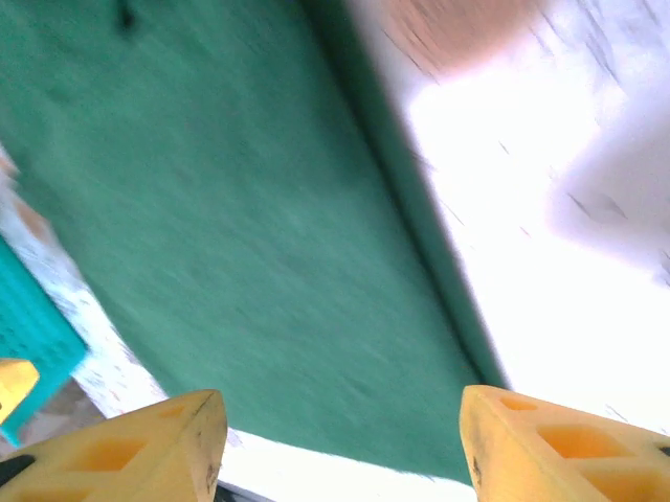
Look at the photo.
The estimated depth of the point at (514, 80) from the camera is 9.3 centimeters.
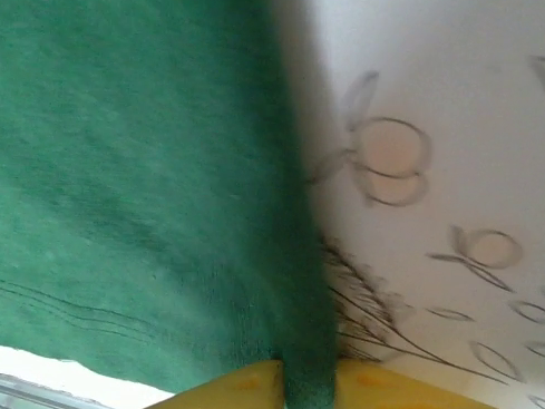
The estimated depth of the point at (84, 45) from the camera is 6.3 centimeters.
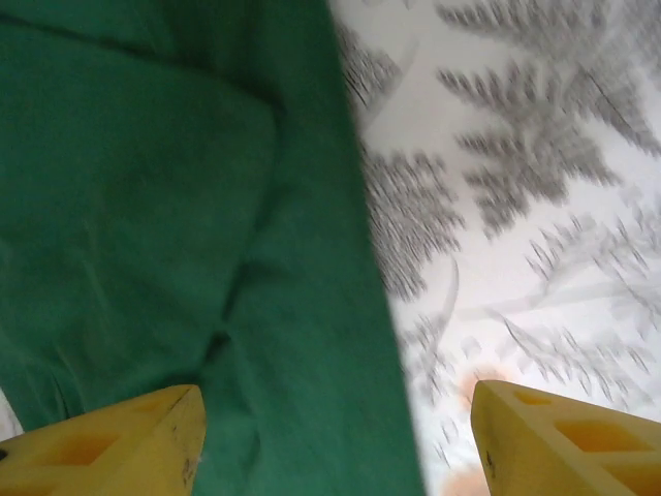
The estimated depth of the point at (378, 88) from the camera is 13.1 centimeters.
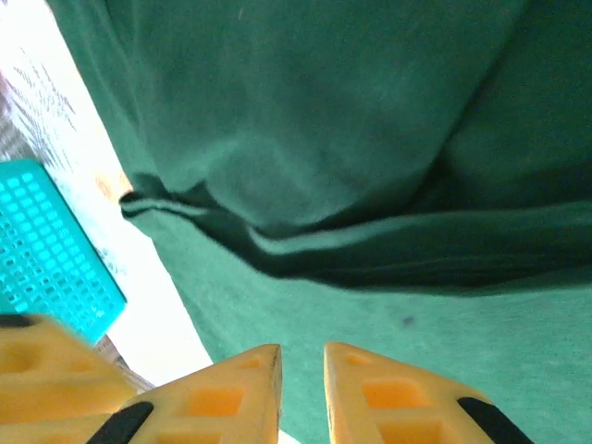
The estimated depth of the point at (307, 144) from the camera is 11.9 centimeters.
